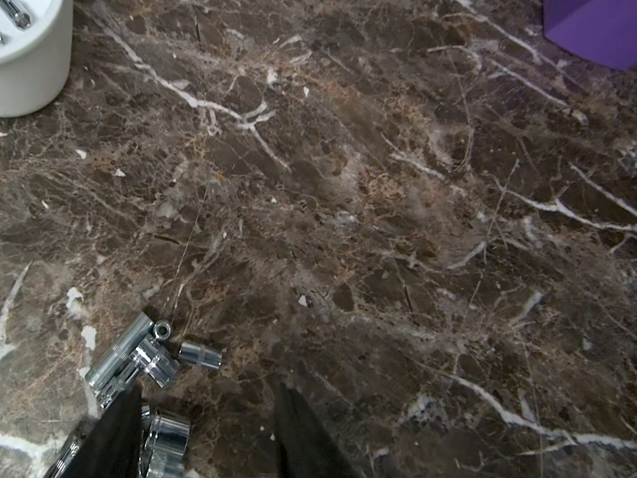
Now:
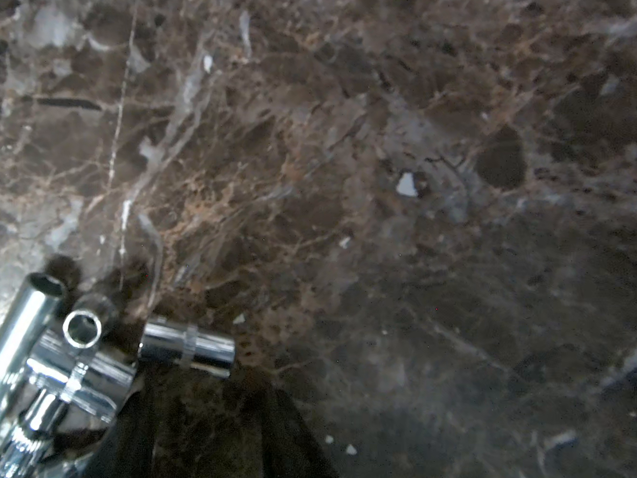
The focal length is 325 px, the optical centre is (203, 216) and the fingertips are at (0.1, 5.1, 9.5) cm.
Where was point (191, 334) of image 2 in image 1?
[202, 350]
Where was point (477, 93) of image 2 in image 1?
[332, 267]
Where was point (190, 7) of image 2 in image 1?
[220, 213]
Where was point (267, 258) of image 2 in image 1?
[240, 322]
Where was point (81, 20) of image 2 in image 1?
[178, 209]
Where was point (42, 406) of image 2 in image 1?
[134, 374]
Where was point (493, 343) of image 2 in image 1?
[343, 387]
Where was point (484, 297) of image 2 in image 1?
[338, 361]
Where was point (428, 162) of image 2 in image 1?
[311, 292]
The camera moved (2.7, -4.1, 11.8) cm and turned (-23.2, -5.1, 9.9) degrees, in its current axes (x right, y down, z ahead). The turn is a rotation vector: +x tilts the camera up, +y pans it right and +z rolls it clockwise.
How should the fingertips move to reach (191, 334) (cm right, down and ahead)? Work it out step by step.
Same point in image 1: (202, 350)
Lens distortion: small
Without the rotation = (202, 350) rotated by (23.2, 5.1, -9.9) degrees = (241, 208)
Disparity in y = 208 − 334 = -126 px
Pixels from centre = 208 − 216 = -8 px
Depth = (focal length × move down − pixels from centre × move ahead) / disparity = (325 × (-4.1) − (-8) × 11.8) / (-126) = (-1332.5 − (-94.4)) / (-126) = -1238.1 / (-126) = 9.8 cm
Right of the camera ≈ -0.4 cm
Down from the camera ≈ 3.3 cm
From the fingertips = (right, down, depth) − fingertips = (-0.4, 3.3, 9.8) − (0.1, 5.1, 9.5) = (-0.5, -1.8, 0.3) cm
If I closed now, would that point be between the fingertips? maybe
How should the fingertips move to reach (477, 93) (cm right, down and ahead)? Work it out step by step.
Same point in image 1: (332, 267)
Lens distortion: small
Without the rotation = (332, 267) rotated by (23.2, 5.1, -9.9) degrees = (368, 105)
Disparity in x = 368 − 477 = -109 px
Pixels from centre = 368 − 203 = 165 px
Depth = (focal length × move right − pixels from centre × move ahead) / disparity = (325 × 2.7 − 165 × 11.8) / (-109) = (877.5 − 1947) / (-109) = -1069.5 / (-109) = 9.8 cm
Right of the camera ≈ 8.3 cm
Down from the camera ≈ -3.5 cm
From the fingertips = (right, down, depth) − fingertips = (8.3, -3.5, 9.8) − (0.1, 5.1, 9.5) = (8.2, -8.6, 0.3) cm
If I closed now, would that point be between the fingertips? no
